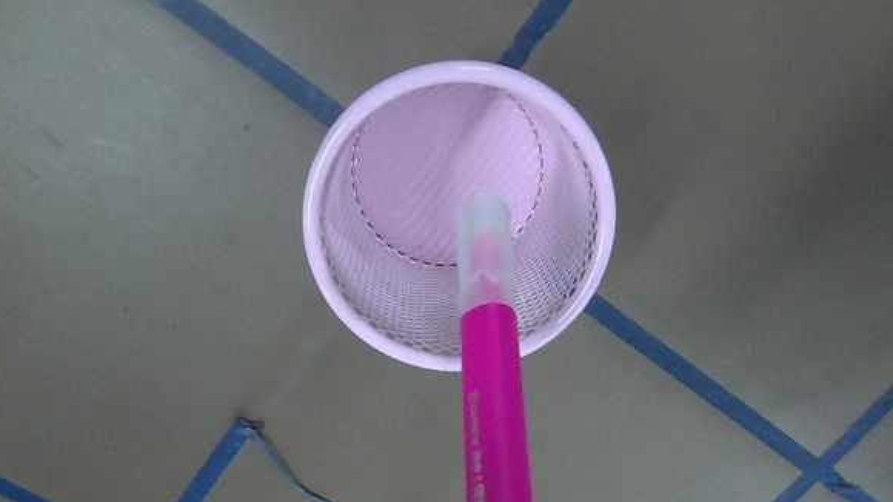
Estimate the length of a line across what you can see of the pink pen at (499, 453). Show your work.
True size ≈ 1.4 cm
Opposite edges: (466, 456), (527, 452)
Apparent size = sqrt((527 - 466)^2 + (456 - 452)^2) = 61 px
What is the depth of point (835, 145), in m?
0.296
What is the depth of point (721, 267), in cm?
31.5
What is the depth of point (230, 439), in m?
0.337
